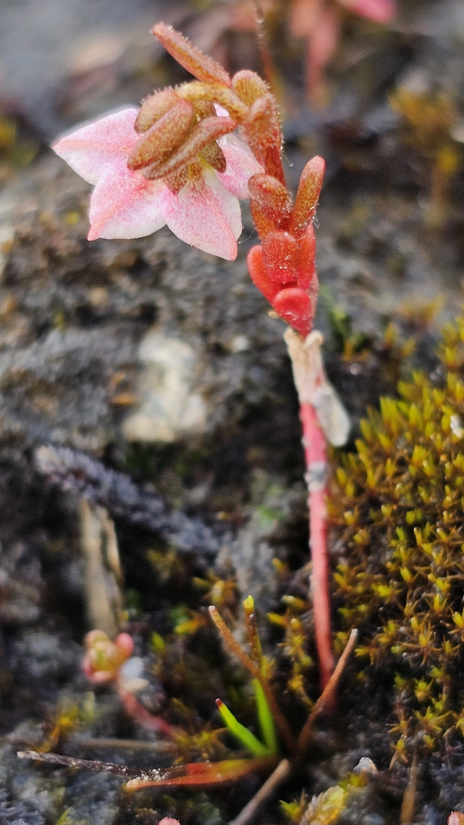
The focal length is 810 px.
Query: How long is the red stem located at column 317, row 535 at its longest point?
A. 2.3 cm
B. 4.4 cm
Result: A.
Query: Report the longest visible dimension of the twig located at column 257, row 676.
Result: 1.2 cm
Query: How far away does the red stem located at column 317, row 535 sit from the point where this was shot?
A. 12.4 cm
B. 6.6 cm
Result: B.
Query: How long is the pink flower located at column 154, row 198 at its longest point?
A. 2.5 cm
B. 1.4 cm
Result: B.
